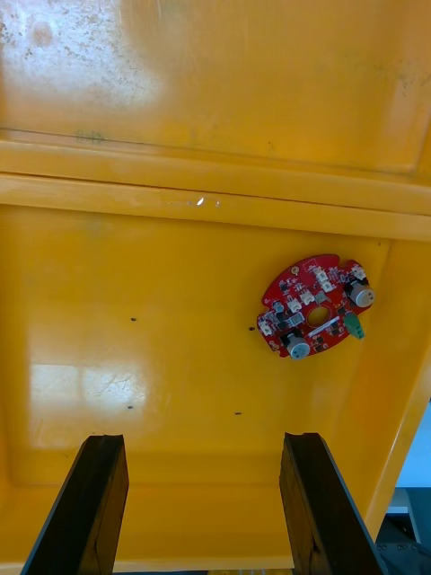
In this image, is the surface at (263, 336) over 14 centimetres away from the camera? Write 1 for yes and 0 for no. 1
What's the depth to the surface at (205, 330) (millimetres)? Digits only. 283
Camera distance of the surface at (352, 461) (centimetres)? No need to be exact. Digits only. 31
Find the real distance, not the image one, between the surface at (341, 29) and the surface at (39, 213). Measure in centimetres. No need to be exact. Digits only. 23
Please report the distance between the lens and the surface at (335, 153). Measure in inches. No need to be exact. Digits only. 10
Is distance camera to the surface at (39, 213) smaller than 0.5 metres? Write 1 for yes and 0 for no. 1
